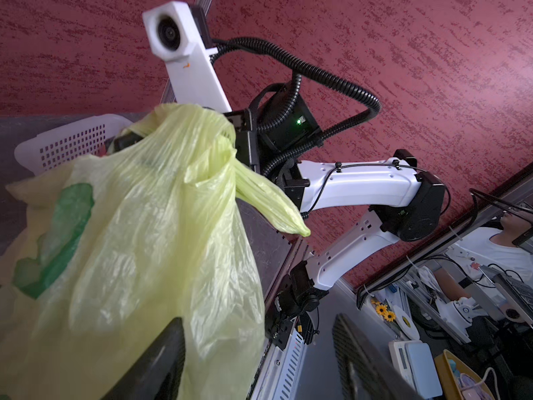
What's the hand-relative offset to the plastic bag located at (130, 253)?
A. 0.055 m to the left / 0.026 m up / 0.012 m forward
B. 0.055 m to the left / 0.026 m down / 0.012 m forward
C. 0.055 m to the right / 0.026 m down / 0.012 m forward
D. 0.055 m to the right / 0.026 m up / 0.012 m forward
A. 0.055 m to the left / 0.026 m up / 0.012 m forward
